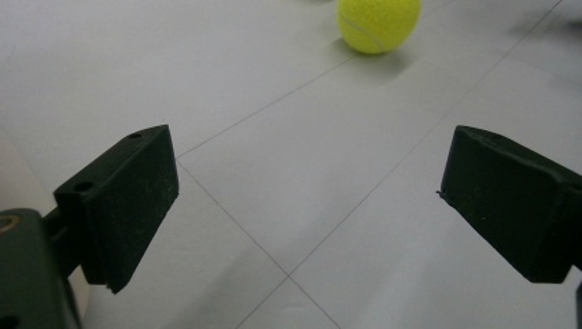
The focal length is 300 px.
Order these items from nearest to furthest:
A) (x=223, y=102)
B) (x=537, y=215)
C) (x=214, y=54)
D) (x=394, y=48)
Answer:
(x=537, y=215), (x=223, y=102), (x=214, y=54), (x=394, y=48)

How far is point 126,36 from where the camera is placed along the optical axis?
0.789 feet

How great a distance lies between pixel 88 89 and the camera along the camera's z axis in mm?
194

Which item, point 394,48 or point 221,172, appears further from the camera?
point 394,48

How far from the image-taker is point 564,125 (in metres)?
0.22

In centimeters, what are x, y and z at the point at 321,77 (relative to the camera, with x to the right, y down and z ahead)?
(2.4, -6.8, 23.2)

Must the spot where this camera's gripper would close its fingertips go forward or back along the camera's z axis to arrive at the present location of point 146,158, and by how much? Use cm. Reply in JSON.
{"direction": "back", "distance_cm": 2.9}

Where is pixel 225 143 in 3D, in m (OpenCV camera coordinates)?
(-0.038, -0.013, 0.177)

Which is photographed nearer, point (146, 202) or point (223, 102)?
point (146, 202)

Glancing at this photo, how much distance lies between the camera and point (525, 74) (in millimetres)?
268

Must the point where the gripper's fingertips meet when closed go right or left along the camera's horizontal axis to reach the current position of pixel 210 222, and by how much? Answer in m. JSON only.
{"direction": "left", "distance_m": 0.043}

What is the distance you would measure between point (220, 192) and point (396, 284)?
0.10 m

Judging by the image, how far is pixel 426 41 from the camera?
28.9cm

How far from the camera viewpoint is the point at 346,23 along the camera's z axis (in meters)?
0.24

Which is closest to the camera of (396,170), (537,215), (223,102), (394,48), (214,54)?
(537,215)

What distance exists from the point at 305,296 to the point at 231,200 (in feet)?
0.19

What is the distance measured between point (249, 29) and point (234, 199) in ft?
0.60

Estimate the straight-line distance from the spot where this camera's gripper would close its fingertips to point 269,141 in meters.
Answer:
0.08

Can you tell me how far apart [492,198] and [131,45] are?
0.26 meters

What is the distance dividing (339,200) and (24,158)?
0.547ft

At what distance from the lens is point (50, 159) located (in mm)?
155

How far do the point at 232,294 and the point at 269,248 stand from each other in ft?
0.08

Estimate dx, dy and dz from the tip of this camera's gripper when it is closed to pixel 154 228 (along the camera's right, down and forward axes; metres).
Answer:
(-0.043, 0.023, -0.024)

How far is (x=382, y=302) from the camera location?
0.13m

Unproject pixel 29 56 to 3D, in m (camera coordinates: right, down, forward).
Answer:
(-0.185, -0.076, 0.209)

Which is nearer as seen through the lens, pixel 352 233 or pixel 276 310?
pixel 276 310

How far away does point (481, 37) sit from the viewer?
1.007 feet
